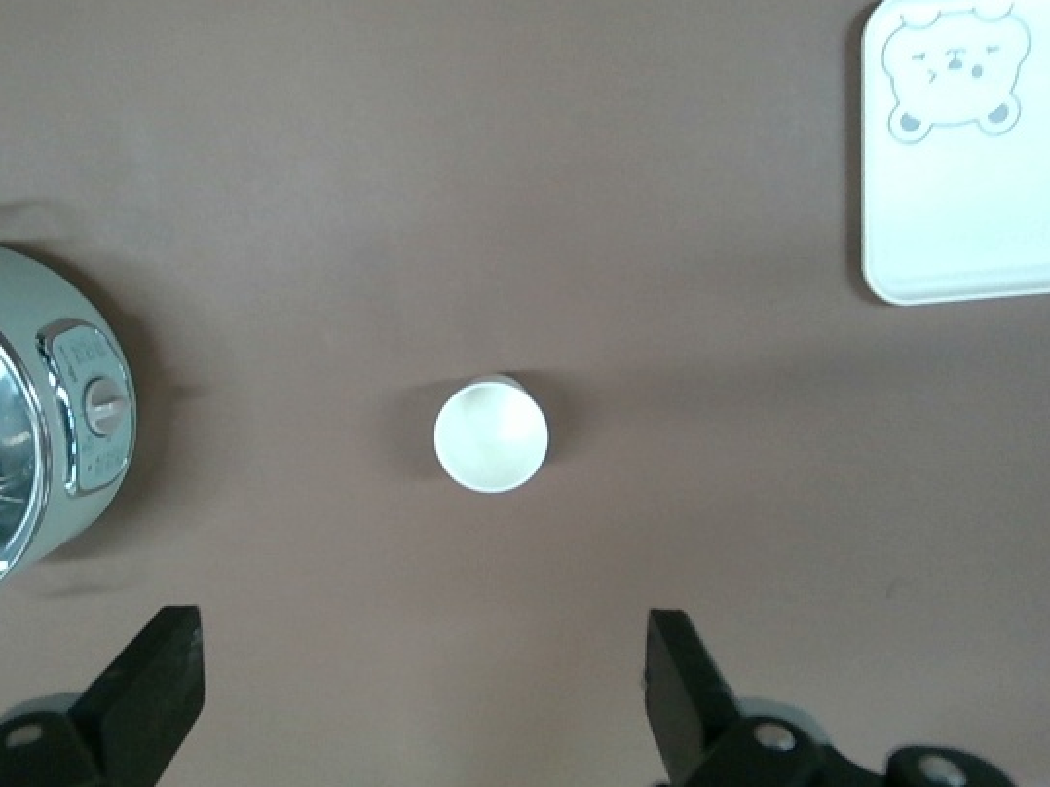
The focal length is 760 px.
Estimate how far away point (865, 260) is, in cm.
55.6
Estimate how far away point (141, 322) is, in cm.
59.2
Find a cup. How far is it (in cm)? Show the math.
Location: (489, 429)
Endpoints: (451, 477), (530, 398)
Apparent size = √((530 - 451)² + (477 - 398)²) = 112 px
Physical size ≈ 7.6 cm
Distance = focal length × physical size / apparent size = 760 × 7.6 / 112 = 51.6 cm
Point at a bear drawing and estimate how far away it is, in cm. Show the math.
Location: (953, 65)
Endpoints: (892, 80), (1020, 68)
Apparent size = √((1020 - 892)² + (80 - 68)²) = 129 px
Physical size ≈ 9.0 cm
Distance = focal length × physical size / apparent size = 760 × 9.0 / 129 = 53.0 cm
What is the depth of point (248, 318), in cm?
58.8
